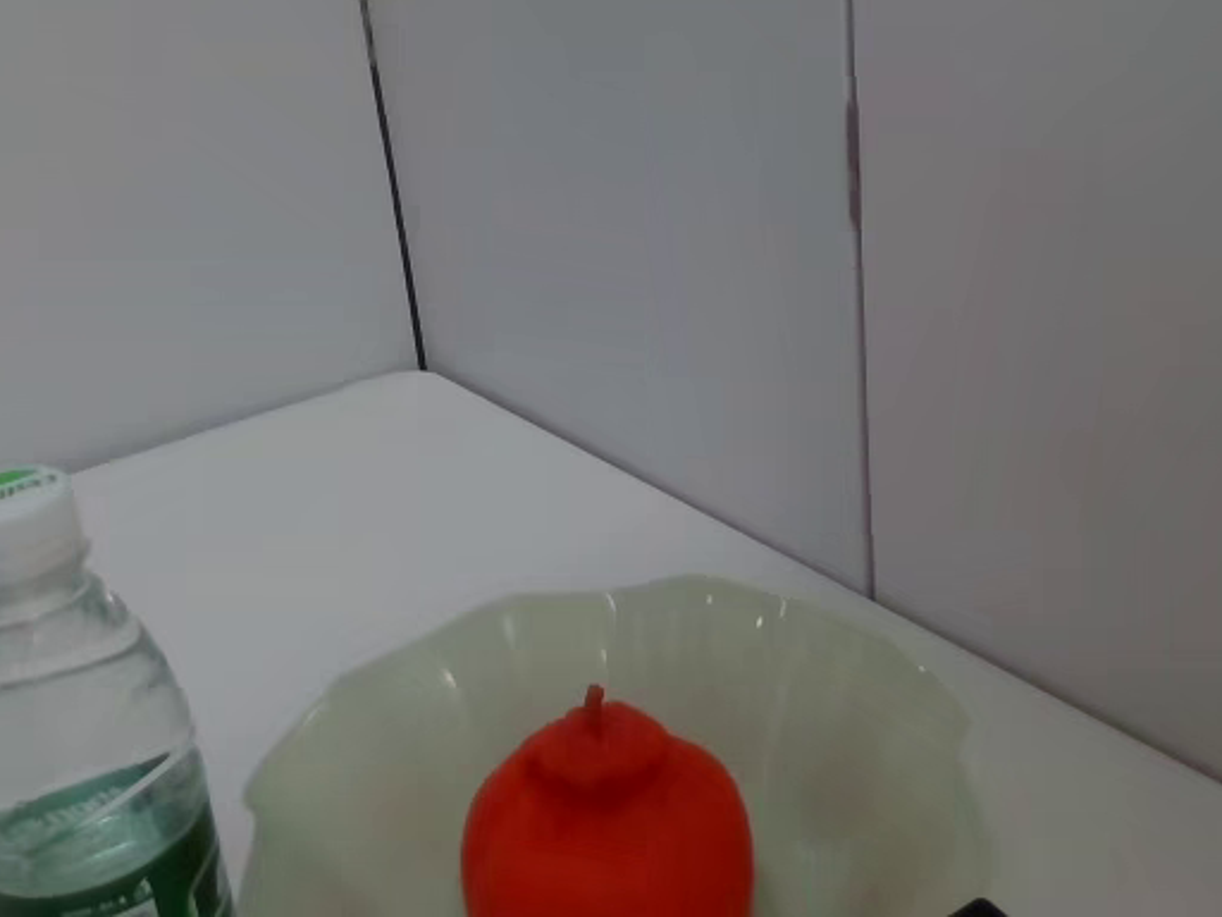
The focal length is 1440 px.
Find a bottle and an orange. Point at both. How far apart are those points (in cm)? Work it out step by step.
Bottle: pixel (68, 751), depth ≈ 35.3 cm
Orange: pixel (605, 829), depth ≈ 40.5 cm
Offset in the image plane ≈ 13.3 cm
Depth offset = 40.5 - 35.3 = 5.2 cm
Total distance = sqrt(offset in the image plane^2 + depth offset^2) = sqrt(13.3^2 + 5.2^2) = 14.3 cm
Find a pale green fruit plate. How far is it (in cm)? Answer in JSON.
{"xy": [843, 705], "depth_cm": 47.2}
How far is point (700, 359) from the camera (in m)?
0.657
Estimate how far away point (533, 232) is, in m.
0.747
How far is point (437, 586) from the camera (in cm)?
64.3
